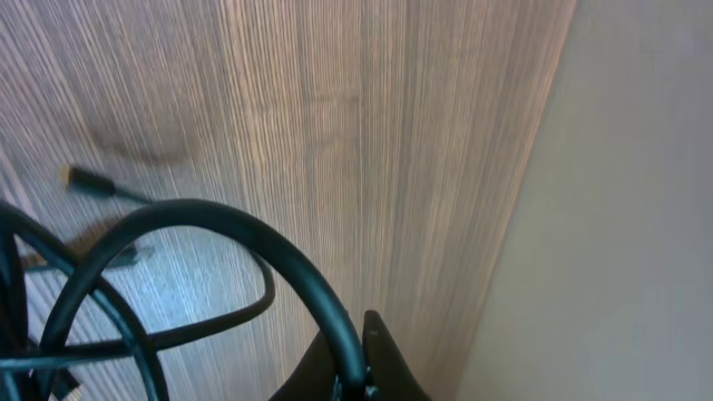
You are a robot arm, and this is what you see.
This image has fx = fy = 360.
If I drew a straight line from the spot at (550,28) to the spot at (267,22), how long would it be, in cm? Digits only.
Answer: 32.0
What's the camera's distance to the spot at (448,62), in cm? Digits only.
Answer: 33.0
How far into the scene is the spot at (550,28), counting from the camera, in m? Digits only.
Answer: 0.389
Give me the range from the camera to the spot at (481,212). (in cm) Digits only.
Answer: 48.9
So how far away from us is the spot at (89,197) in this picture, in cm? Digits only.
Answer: 21.9
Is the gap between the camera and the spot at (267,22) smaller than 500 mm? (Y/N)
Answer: Y
